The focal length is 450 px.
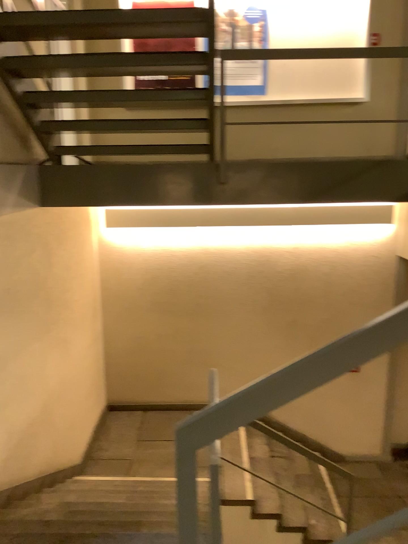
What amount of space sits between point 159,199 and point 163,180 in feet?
0.56

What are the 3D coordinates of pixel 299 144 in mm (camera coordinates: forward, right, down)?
(3807, 813, -1024)

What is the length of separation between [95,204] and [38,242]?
0.61 metres

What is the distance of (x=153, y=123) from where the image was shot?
3512 millimetres

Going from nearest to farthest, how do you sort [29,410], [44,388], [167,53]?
[167,53]
[29,410]
[44,388]

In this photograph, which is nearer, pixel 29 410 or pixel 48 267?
pixel 29 410

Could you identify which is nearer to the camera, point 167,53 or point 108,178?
point 167,53

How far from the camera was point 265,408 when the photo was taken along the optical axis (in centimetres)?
112

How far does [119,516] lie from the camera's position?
9.28 ft

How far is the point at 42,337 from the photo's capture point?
4016 mm

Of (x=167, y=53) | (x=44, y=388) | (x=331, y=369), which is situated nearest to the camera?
(x=331, y=369)

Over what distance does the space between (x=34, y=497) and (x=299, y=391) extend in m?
3.12

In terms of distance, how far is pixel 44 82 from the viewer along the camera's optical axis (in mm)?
3111

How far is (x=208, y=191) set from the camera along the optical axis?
3.97m

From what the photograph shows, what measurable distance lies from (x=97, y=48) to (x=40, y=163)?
4.65 feet

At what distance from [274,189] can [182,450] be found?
3.09 m

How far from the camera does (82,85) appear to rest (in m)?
3.19

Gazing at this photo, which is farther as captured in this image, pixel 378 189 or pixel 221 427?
pixel 378 189

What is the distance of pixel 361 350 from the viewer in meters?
1.11

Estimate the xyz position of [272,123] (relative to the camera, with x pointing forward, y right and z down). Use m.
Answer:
(3.76, 0.57, -1.19)

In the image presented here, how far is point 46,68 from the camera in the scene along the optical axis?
2936mm

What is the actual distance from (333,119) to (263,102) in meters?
0.60

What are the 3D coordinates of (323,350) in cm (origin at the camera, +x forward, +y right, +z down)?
(110, 29, 21)
